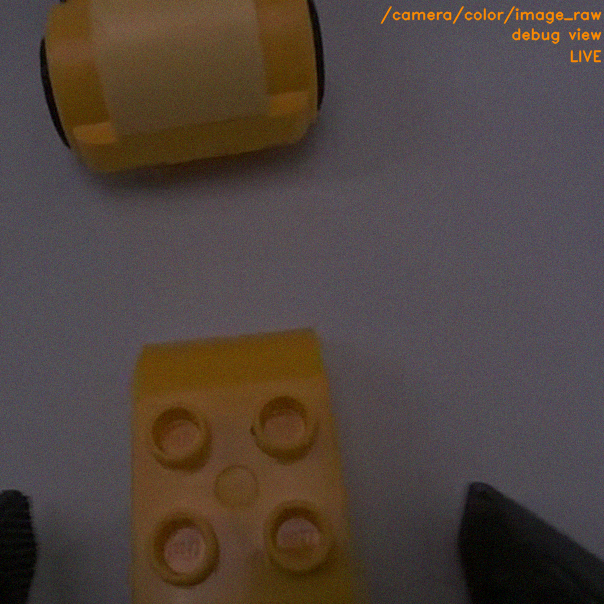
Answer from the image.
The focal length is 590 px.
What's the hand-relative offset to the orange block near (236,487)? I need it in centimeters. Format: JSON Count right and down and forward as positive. {"right_cm": -0.1, "down_cm": -1.1, "forward_cm": -0.4}
